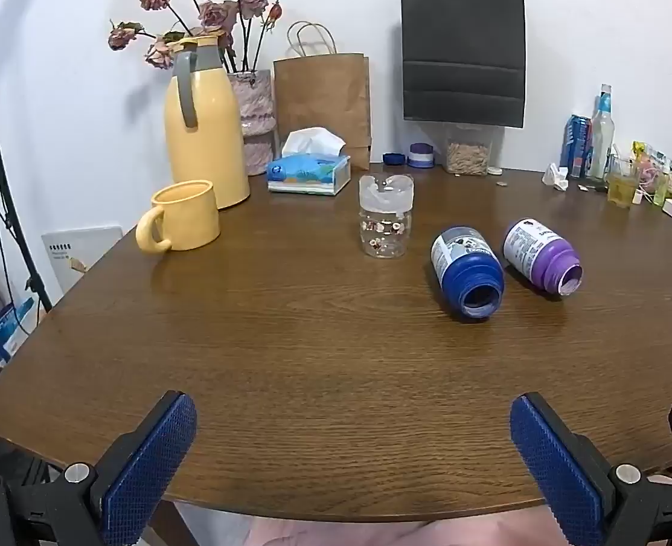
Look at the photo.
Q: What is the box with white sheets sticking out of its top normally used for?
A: It is normally used to hold and dispense tissues.
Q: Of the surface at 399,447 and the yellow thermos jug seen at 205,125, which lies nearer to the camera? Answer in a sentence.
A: It looks like the surface at 399,447 is nearer.
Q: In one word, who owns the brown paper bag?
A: Unknown
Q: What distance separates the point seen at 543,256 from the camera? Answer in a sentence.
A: I'd say 355 millimeters.
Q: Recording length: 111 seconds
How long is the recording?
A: The recording is 111 seconds long.
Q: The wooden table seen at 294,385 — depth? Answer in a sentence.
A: It's roughly 294 millimeters from the lens.
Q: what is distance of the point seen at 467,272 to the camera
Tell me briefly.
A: Looks like 327 millimeters.
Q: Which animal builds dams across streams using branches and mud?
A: The beaver
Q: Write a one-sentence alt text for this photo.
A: Two dark gripper arms with blue pads reach over a brown wooden table holding various containers and household items.
